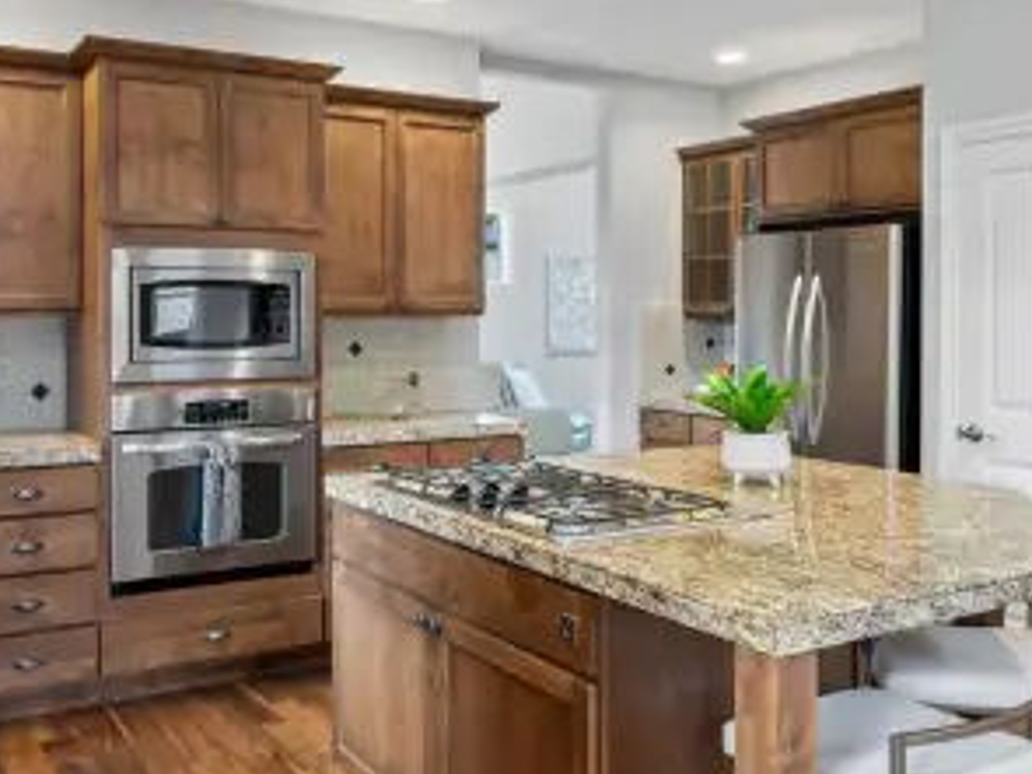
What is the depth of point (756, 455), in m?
2.88
